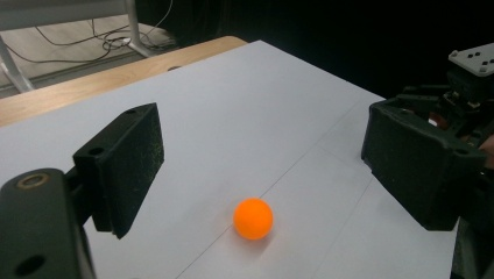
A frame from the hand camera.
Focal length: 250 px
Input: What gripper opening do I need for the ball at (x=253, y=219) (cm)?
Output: 3.9 centimeters.
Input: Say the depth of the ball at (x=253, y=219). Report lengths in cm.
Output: 23.9 centimeters.
